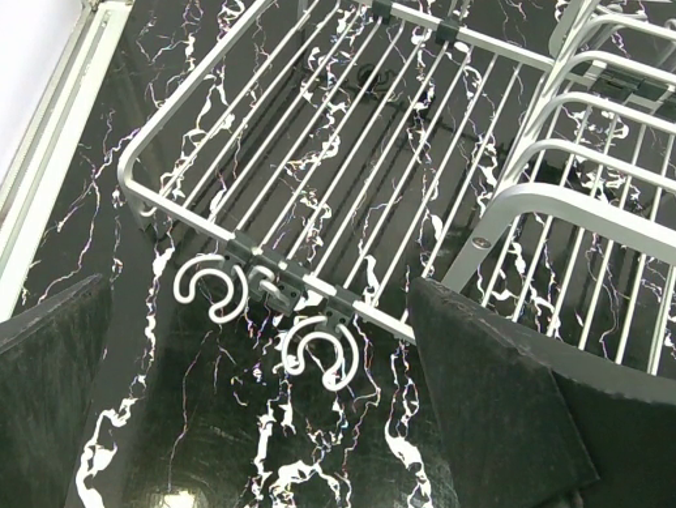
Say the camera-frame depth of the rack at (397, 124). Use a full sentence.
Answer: The camera sees the rack at a depth of 505 millimeters.
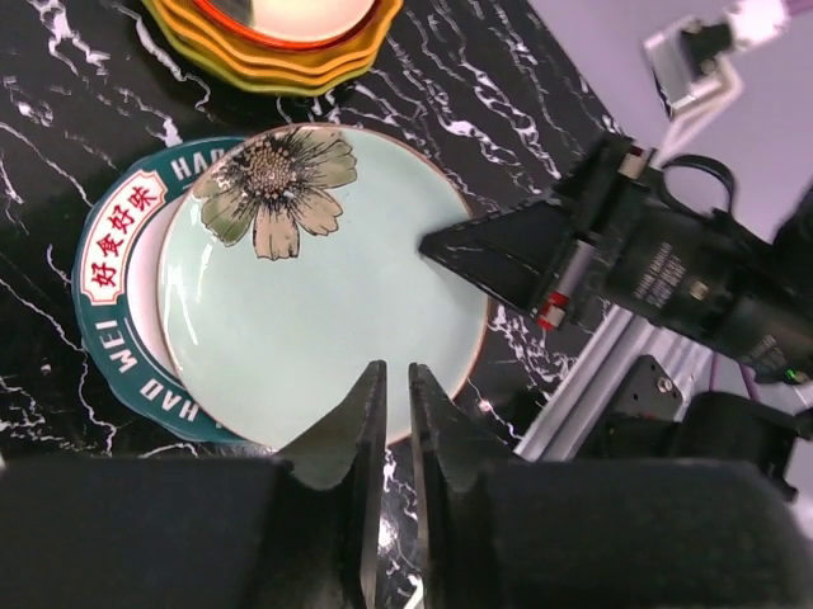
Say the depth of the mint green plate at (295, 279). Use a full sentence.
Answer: The camera sees the mint green plate at (295, 279) at a depth of 305 millimeters.
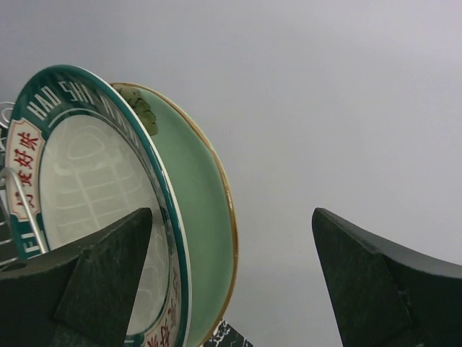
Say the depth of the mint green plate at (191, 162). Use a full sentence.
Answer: The camera sees the mint green plate at (191, 162) at a depth of 151 millimeters.
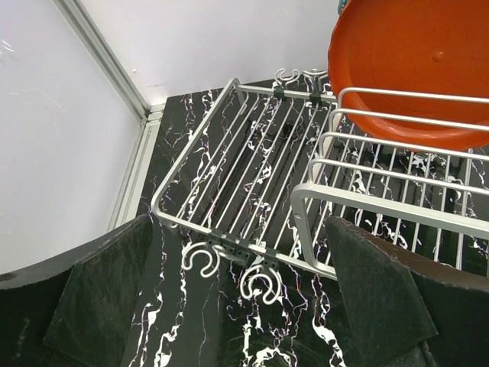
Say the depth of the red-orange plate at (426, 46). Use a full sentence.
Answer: The camera sees the red-orange plate at a depth of 244 millimeters.
